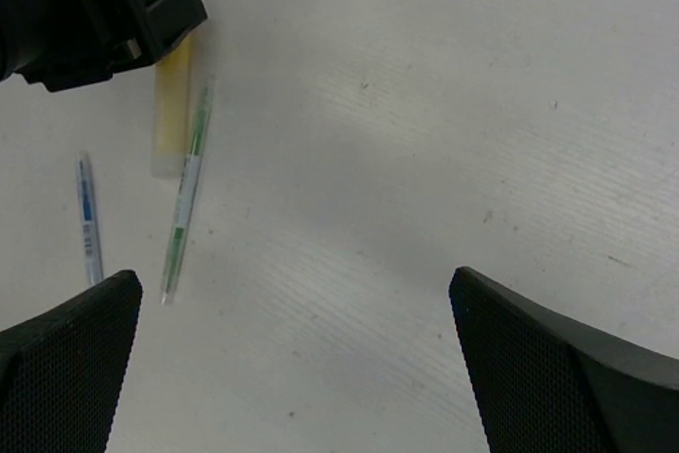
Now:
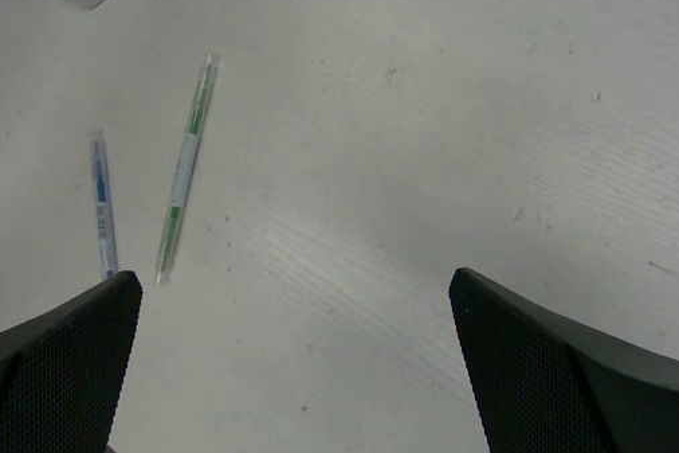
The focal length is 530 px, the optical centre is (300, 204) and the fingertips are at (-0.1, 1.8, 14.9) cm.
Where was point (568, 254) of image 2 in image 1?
[534, 252]
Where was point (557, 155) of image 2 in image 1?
[520, 159]
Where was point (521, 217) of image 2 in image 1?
[490, 219]
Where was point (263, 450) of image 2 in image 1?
out of view
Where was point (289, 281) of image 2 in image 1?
[272, 290]
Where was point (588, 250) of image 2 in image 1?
[553, 248]
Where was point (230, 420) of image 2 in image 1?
[218, 429]
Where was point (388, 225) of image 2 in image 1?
[365, 232]
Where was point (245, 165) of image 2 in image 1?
[231, 180]
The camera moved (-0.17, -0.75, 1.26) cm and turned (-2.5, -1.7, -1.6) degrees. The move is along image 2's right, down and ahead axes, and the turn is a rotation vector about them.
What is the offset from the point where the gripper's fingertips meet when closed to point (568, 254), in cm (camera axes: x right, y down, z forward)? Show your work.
In image 1: (534, 252)
Lens distortion: small
Without the rotation = (534, 252) rotated by (2.5, 1.7, 1.6) degrees = (551, 236)
Disparity in y = 236 - 254 = -18 px
Pixels from centre = 236 - 204 = 32 px
Depth = (focal length * move down - pixels from centre * move ahead) / disparity = (530 * (-0.75) - 32 * 1.26) / (-18) = (-397.5 - 40.32) / (-18) = -437.82 / (-18) = 24.3 cm
Right of the camera = (x - centre x) * depth / focal length = (568 - 300) * 24.3 / 530 = 12.3 cm
Down from the camera = (y - centre y) * depth / focal length = (254 - 204) * 24.3 / 530 = 2.3 cm
From the fingertips = (right, down, depth) - fingertips = (12.3, 2.3, 24.3) - (-0.1, 1.8, 14.9) = (12.4, 0.5, 9.4) cm
Between the fingers? no
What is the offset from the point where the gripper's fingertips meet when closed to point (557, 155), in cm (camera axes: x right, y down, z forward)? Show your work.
In image 1: (520, 159)
Lens distortion: small
Without the rotation = (520, 159) rotated by (2.5, 1.7, 1.6) degrees = (541, 141)
Disparity in x = 541 - 557 = -16 px
Pixels from centre = 541 - 300 = 241 px
Depth = (focal length * move right - pixels from centre * move ahead) / disparity = (530 * (-0.17) - 241 * 1.26) / (-16) = (-90.1 - 303.66) / (-16) = -393.76 / (-16) = 24.6 cm
Right of the camera = (x - centre x) * depth / focal length = (557 - 300) * 24.6 / 530 = 11.9 cm
Down from the camera = (y - centre y) * depth / focal length = (155 - 204) * 24.6 / 530 = -2.3 cm
From the fingertips = (right, down, depth) - fingertips = (11.9, -2.3, 24.6) - (-0.1, 1.8, 14.9) = (12.0, -4.1, 9.7) cm
Between the fingers? no
